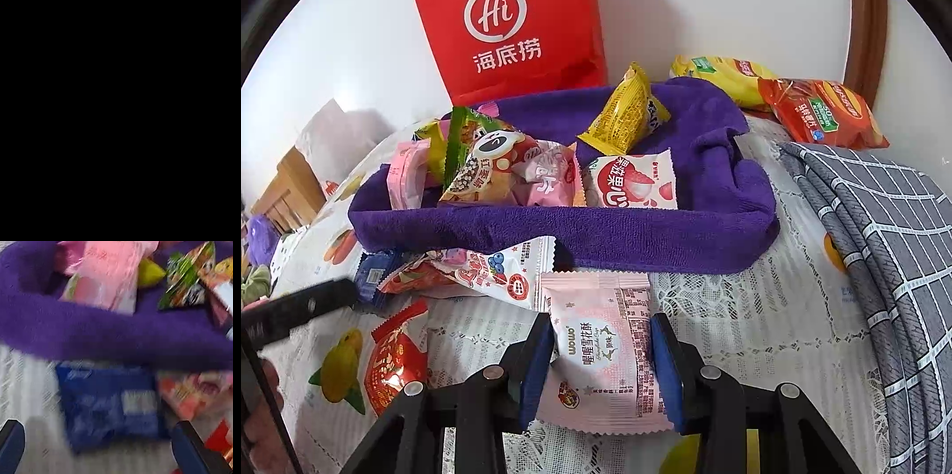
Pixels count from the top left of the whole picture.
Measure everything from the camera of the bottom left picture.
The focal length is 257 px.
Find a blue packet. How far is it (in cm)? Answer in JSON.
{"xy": [113, 406], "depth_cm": 13.3}
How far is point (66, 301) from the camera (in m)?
0.135
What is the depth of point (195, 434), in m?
0.098
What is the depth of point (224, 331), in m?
0.189
